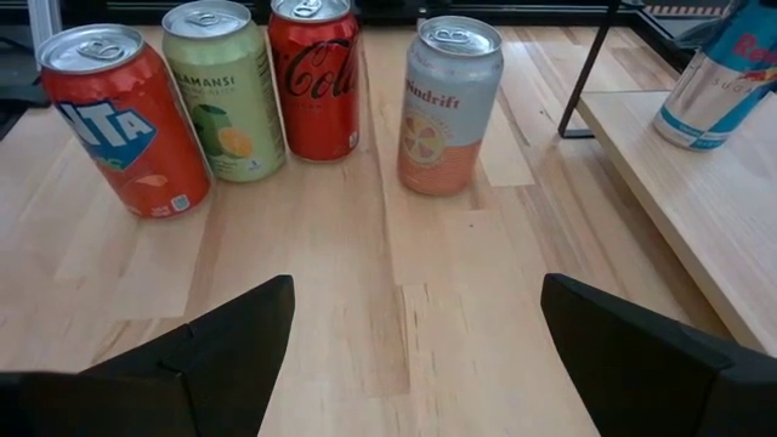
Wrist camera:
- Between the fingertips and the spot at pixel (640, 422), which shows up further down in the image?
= the spot at pixel (640, 422)
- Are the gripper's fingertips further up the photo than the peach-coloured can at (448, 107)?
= no
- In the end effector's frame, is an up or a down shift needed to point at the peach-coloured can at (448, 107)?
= up
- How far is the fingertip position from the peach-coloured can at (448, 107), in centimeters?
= 18
